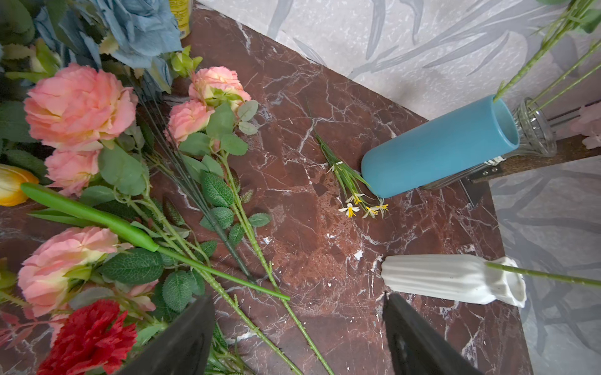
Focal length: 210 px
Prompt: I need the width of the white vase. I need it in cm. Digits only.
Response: 6.0

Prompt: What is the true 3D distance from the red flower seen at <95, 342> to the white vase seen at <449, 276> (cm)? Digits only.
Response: 37.7

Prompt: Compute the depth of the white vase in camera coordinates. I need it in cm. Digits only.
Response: 28.8

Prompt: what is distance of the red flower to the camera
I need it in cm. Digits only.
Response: 14.5

